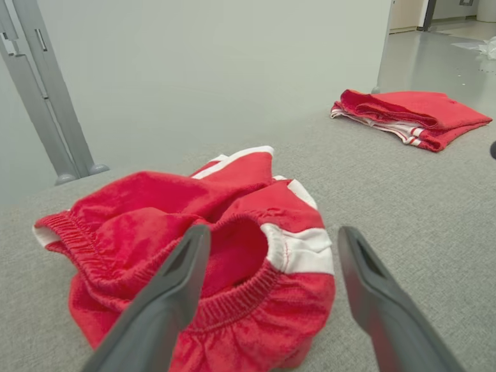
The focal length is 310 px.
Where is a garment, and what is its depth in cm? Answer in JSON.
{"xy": [421, 115], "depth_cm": 41.2}
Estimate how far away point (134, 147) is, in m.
0.703
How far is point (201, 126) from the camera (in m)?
0.775
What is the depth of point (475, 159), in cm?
39.0
